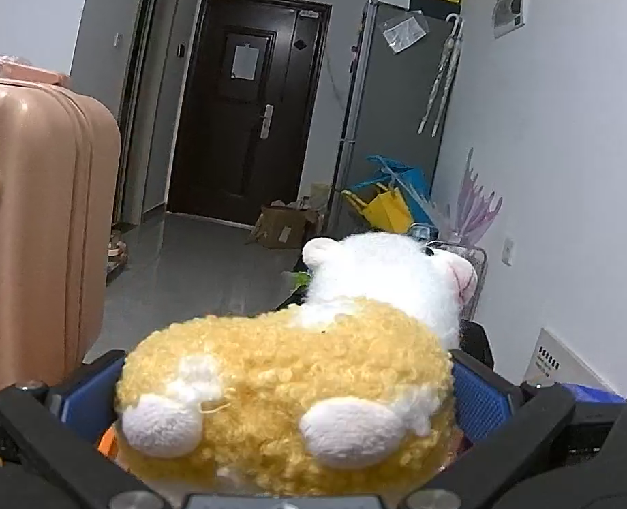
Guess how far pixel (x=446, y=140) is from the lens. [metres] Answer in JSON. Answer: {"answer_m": 2.67}
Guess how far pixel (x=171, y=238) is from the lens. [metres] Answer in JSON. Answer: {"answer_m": 3.74}
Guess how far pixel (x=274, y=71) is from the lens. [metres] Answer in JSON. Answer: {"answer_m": 4.34}
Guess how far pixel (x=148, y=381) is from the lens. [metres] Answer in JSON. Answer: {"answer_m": 0.11}
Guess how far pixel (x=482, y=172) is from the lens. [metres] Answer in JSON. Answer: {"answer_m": 2.04}
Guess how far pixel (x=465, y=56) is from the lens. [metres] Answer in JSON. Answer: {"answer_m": 2.49}
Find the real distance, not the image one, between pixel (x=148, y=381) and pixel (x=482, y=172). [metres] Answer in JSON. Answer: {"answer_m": 2.11}
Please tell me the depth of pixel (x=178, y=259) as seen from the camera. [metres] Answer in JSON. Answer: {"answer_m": 3.30}
